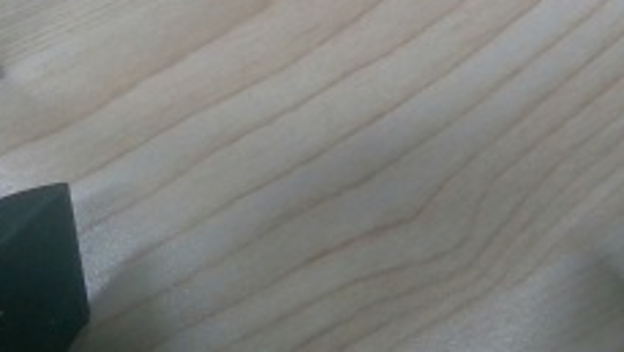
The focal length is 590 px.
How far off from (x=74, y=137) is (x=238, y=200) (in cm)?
4.1

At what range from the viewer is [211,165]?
133mm

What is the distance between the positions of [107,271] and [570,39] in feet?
0.407

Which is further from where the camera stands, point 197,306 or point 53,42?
point 53,42

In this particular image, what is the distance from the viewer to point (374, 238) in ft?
0.414

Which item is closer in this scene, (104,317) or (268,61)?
(104,317)

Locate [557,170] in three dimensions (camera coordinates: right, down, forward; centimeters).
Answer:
(5.6, -0.1, 13.4)

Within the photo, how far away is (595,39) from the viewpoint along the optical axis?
150 millimetres

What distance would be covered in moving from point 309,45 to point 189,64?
0.029 meters

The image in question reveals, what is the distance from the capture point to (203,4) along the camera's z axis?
15.3 centimetres

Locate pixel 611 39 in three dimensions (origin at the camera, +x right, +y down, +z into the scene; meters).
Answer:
(0.077, -0.035, 0.151)

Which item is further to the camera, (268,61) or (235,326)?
(268,61)

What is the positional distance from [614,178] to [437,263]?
0.153ft

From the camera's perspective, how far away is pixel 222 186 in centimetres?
13.1

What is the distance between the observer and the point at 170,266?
123mm

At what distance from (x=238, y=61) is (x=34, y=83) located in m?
0.048

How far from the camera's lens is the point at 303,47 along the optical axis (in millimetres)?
147

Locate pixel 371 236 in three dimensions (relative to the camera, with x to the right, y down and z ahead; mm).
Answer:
(13, 13, 127)

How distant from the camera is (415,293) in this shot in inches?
4.77

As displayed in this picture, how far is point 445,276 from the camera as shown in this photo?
0.123m

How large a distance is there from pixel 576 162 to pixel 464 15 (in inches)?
1.86
